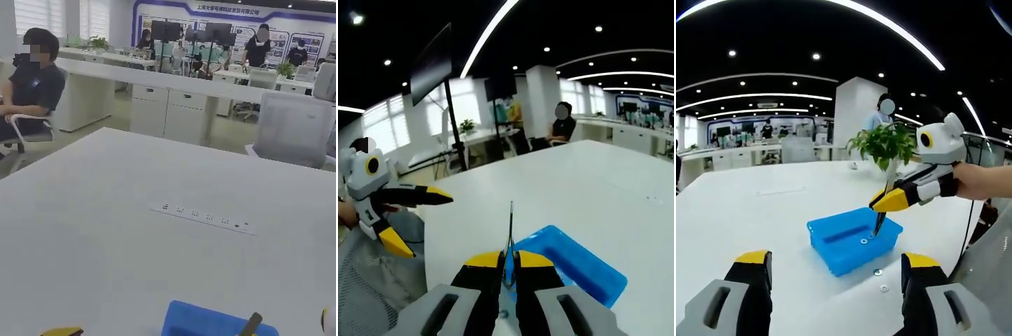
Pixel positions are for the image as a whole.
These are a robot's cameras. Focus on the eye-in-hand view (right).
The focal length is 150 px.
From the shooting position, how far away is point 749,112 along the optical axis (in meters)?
4.342

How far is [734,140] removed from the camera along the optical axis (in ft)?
13.870

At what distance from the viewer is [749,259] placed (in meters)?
0.072

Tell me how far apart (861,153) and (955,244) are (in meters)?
0.672

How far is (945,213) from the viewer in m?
0.444

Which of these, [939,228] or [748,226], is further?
[939,228]

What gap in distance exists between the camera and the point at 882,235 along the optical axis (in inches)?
12.31

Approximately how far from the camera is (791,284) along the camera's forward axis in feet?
0.567

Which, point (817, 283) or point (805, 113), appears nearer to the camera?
point (817, 283)

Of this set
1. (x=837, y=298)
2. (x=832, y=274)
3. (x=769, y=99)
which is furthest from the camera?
(x=769, y=99)

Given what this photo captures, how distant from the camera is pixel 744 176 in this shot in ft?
2.345

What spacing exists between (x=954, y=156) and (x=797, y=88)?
514.8 centimetres

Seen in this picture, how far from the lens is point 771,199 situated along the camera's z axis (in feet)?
1.581

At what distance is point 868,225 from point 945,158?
250 mm

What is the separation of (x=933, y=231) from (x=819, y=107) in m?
5.401

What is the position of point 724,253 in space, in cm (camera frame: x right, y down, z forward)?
(-25.0, 17.1, 19.1)

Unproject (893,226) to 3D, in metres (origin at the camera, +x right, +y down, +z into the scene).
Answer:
(0.110, 0.124, 0.290)
